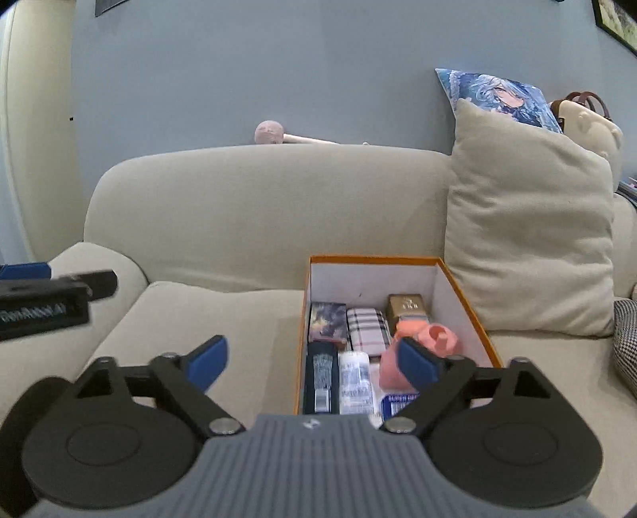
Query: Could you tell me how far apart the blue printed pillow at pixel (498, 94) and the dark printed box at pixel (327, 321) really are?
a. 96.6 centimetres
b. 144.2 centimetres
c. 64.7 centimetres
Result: c
